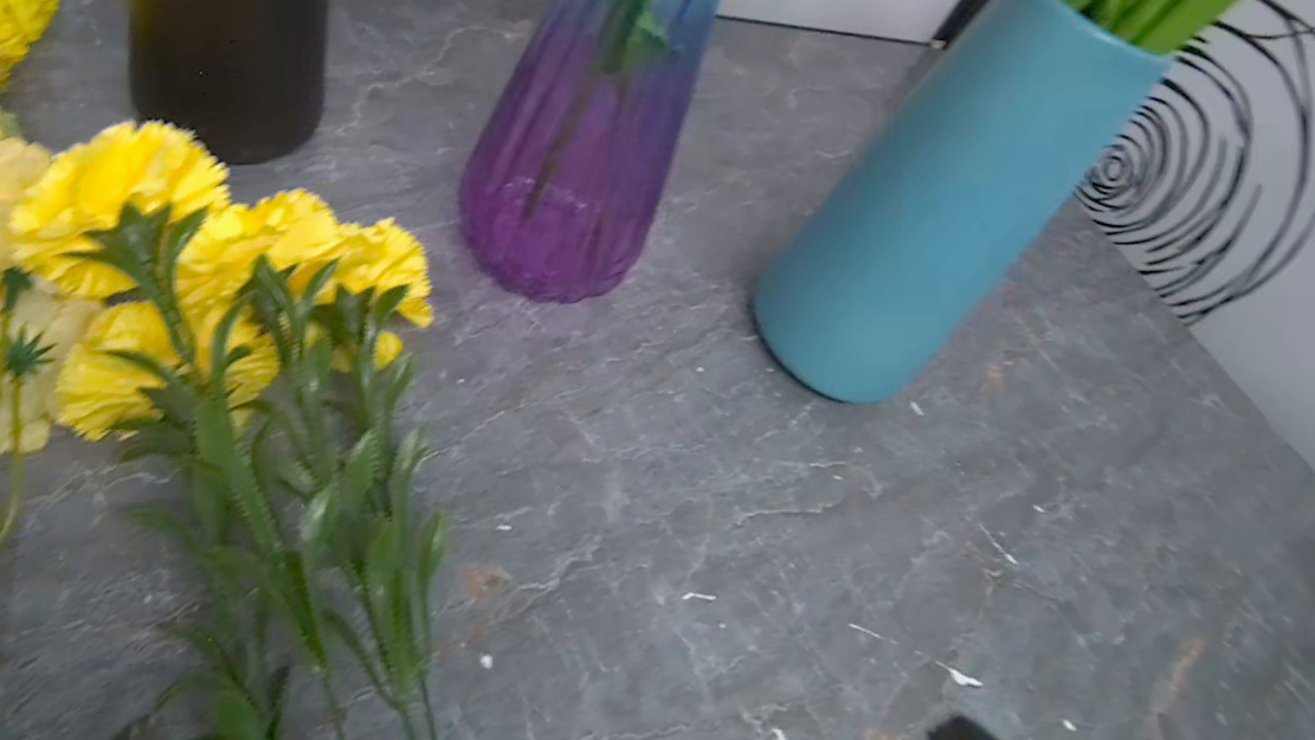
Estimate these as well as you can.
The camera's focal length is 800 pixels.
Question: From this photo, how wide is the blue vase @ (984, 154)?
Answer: About 84 mm.

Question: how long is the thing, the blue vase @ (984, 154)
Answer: About 207 mm.

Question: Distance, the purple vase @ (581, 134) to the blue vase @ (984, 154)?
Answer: About 178 mm.

